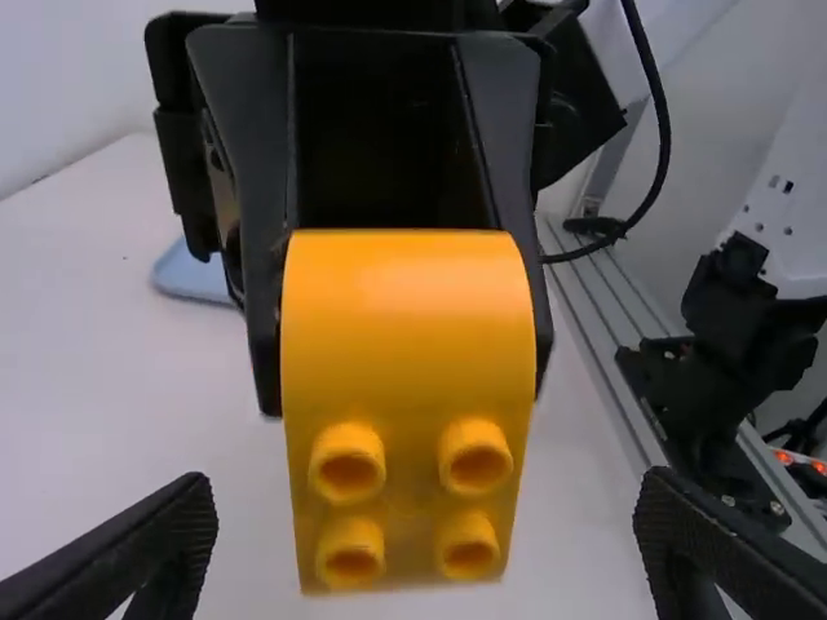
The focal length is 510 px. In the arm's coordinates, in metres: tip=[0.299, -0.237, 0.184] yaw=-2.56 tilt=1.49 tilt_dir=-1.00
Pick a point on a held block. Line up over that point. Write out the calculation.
Held block: at (407, 324)
Spot straight below the gripper: (427, 497)
Error right in the picture ≈ -0.011 m
Error up in the picture ≈ -0.011 m, ignoring height (the point only appears above the landing spot because of the viewpoint)
Picture right, in the arm's axes = (cos(yaw), sin(yaw)) = (cos(-2.56), sin(-2.56)) = (-0.836, -0.549)
Picture up, in the arm's axes = (-sin(yaw), cos(yaw)) = (0.549, -0.836)
Move = error right × picture right + error up × picture up = -0.011 × (-0.836, -0.549) + (-0.011) × (0.549, -0.836) = (0.003, 0.015) m
Target = tip + move = (0.299, -0.237) + (0.003, 0.015) = (0.302, -0.222) m
Distance to move = √(0.003² + 0.015²) = 0.015 m
Already lined up (within 0.02 m)? 0.015 < 0.02, so yes
